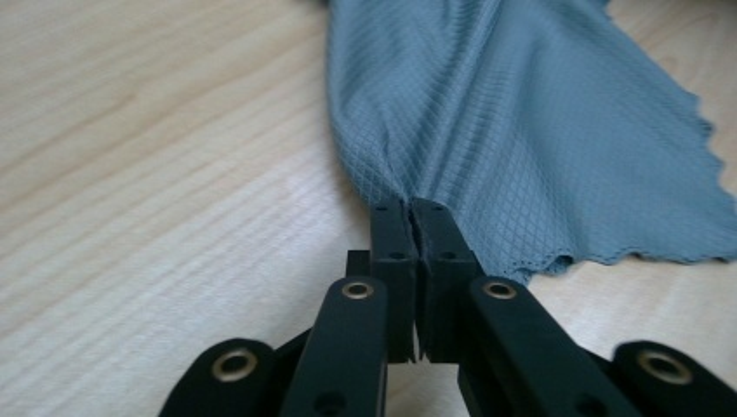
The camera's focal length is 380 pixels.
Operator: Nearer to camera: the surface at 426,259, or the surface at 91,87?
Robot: The surface at 426,259.
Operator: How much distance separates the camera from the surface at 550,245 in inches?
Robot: Roughly 4.1 inches.
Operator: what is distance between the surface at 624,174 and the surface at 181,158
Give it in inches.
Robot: Straight line: 5.9 inches.
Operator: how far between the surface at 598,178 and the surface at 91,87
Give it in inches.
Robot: My estimate is 7.2 inches.
